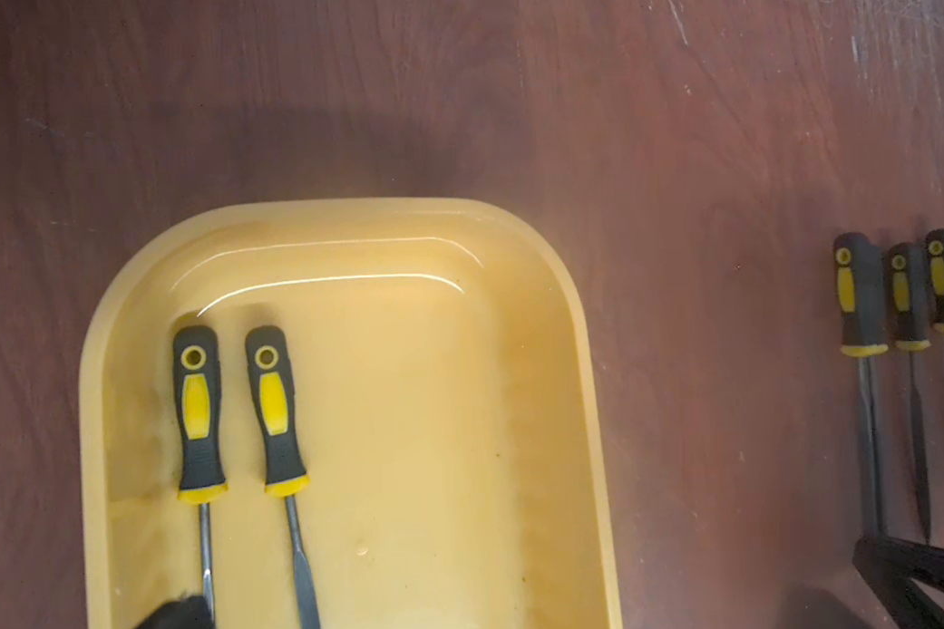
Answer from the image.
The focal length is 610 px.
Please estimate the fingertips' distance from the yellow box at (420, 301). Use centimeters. It measures 19.1 centimeters.
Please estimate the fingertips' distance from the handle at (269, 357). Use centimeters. It measures 17.7 centimeters.
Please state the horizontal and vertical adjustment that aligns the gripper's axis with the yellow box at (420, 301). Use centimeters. Move the gripper 3.7 centimeters to the left and 5.0 centimeters down.
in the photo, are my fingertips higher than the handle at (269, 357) No.
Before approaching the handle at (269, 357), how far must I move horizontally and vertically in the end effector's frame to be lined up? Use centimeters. The in-plane displacement from the gripper axis to the handle at (269, 357) amounts to 9.2 centimeters to the left and 5.1 centimeters down.
